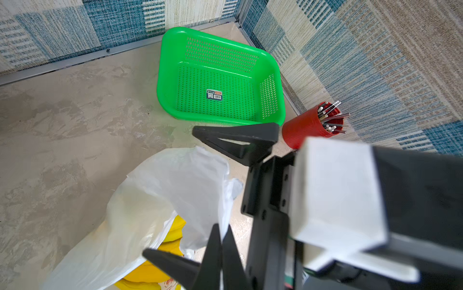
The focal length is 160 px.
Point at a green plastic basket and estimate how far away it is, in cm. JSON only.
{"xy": [219, 81], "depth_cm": 57.2}
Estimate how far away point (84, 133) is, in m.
0.400
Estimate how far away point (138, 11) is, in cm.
47.5
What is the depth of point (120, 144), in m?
0.420
